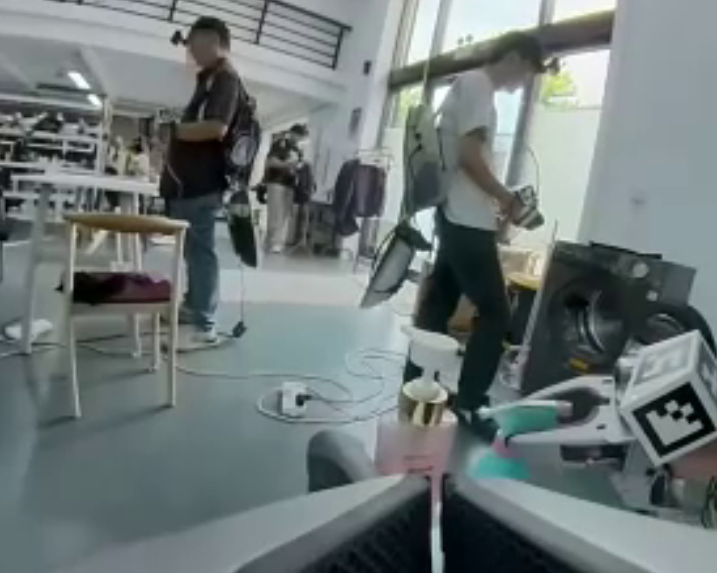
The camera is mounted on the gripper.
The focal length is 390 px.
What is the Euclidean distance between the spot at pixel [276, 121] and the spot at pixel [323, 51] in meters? 1.69
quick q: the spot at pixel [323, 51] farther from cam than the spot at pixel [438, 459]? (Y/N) Y
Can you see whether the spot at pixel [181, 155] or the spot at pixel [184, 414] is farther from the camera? spot at pixel [181, 155]
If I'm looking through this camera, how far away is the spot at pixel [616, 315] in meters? 1.59
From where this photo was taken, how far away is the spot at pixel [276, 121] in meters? 7.40
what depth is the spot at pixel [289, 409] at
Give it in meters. 1.60
